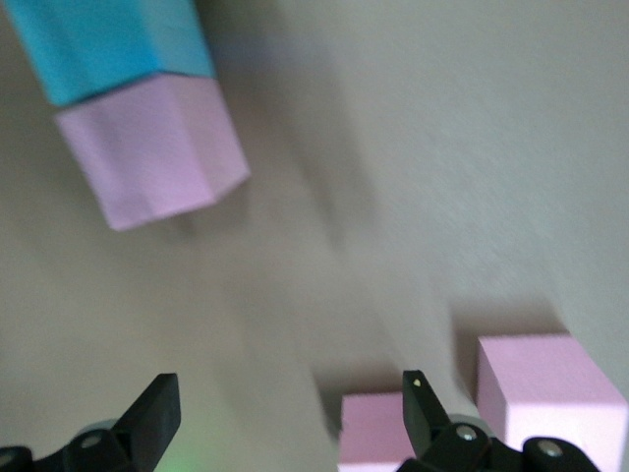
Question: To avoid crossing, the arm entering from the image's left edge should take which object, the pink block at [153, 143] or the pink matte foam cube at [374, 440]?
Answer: The pink block

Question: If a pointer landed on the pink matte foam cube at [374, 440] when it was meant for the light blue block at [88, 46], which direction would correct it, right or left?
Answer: Left

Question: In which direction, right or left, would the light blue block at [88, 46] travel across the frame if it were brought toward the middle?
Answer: Right

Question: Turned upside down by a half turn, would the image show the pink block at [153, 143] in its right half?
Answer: Yes

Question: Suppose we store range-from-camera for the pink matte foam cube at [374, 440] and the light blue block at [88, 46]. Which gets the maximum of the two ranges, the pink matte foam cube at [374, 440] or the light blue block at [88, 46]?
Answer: The pink matte foam cube

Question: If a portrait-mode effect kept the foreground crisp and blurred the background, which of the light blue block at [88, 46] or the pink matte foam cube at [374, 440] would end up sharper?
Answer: The light blue block

